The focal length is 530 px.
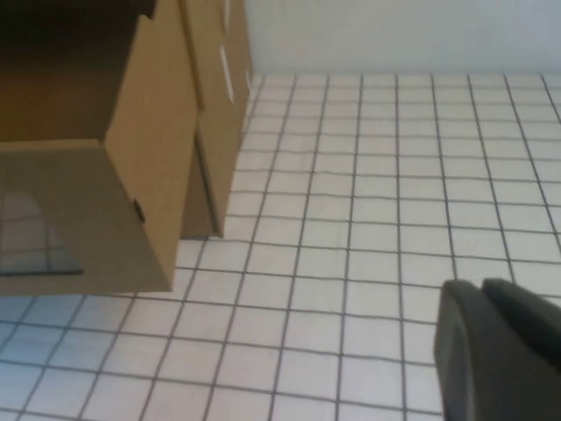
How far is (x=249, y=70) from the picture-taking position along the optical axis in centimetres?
75.6

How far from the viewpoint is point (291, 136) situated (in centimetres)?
67.2

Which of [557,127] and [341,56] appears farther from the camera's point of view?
[341,56]

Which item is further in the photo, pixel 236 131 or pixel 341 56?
pixel 341 56

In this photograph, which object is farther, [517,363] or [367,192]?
[367,192]

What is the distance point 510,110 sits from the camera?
666 mm

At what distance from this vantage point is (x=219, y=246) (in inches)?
20.98

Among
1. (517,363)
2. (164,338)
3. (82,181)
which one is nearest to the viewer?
(517,363)

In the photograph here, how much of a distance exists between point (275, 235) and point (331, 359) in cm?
15.5

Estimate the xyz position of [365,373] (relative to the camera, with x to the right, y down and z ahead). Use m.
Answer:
(0.071, 0.121, 0.410)

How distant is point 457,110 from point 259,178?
0.897 feet

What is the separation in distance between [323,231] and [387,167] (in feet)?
0.412

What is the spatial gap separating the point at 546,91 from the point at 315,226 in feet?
1.258

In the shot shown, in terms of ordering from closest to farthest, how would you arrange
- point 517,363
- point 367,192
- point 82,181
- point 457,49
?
1. point 517,363
2. point 82,181
3. point 367,192
4. point 457,49

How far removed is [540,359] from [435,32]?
2.325ft

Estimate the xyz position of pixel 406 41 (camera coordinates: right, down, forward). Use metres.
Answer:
(0.181, -0.238, 0.726)

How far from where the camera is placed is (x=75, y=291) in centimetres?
34.3

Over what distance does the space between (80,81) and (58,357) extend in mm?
243

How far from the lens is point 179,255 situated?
1.738ft

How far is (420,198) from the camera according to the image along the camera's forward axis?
1.829 feet

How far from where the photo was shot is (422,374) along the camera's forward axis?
40.5 centimetres

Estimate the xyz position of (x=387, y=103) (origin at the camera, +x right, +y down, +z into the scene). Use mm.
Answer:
(151, -151, 707)

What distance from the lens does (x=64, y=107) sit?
1.520ft
